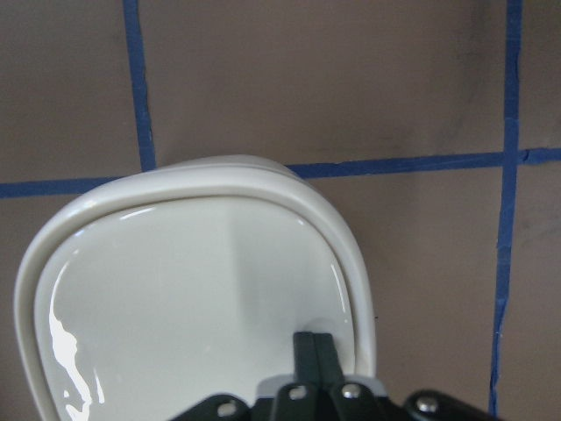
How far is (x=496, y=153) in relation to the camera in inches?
10.65

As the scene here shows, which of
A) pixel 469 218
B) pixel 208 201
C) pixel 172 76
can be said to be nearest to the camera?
pixel 208 201

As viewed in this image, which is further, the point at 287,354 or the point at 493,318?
the point at 493,318

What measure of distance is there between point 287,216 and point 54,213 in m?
0.196

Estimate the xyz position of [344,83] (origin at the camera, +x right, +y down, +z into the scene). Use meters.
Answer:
(0.038, -0.079, 0.259)

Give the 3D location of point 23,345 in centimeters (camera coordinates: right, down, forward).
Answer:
(-10.3, 5.4, 15.9)

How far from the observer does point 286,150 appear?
266 mm

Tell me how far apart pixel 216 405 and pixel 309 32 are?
220mm

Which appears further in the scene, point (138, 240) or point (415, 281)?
point (415, 281)

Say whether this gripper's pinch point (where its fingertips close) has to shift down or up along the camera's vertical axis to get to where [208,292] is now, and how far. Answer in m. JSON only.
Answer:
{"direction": "up", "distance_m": 0.028}

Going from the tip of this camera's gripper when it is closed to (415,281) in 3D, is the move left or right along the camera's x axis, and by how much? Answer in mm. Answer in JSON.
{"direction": "right", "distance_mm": 81}

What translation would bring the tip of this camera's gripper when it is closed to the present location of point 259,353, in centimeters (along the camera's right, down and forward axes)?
(-2.1, -0.2, 0.1)

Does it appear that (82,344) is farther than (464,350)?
No

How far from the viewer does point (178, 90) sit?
25.6cm

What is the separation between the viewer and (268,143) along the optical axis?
0.264 meters

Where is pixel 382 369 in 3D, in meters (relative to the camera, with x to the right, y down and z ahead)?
(0.071, 0.120, 0.299)

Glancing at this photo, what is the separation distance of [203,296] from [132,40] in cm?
17.7

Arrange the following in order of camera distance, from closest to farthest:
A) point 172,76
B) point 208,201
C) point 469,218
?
1. point 208,201
2. point 172,76
3. point 469,218

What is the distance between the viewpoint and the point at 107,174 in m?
0.265

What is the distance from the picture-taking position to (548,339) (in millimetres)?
299

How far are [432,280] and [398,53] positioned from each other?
0.155m

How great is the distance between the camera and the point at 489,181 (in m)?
0.274

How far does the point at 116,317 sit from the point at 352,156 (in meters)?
0.174

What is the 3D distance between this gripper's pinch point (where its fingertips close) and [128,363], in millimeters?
73

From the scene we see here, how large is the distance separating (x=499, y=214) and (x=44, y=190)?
0.306m

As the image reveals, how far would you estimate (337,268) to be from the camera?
150mm

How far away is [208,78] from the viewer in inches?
10.03
